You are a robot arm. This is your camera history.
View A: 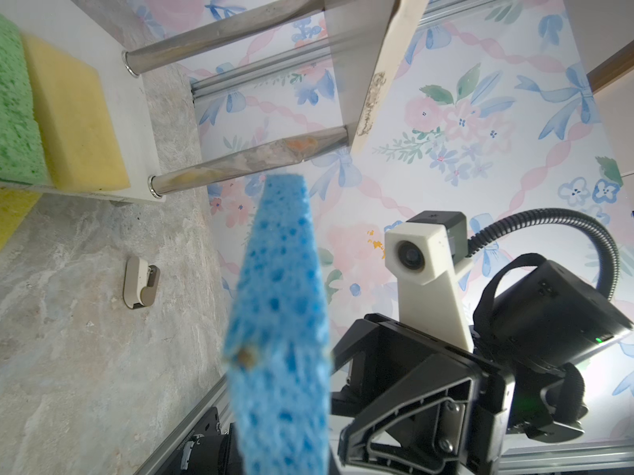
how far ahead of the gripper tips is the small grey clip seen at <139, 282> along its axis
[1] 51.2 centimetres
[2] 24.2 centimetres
2
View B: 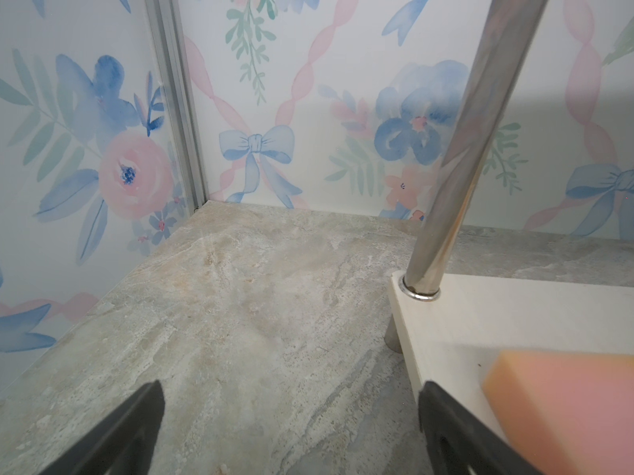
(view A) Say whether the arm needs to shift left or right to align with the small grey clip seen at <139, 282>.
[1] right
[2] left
2
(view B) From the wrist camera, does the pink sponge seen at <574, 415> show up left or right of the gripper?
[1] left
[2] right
2
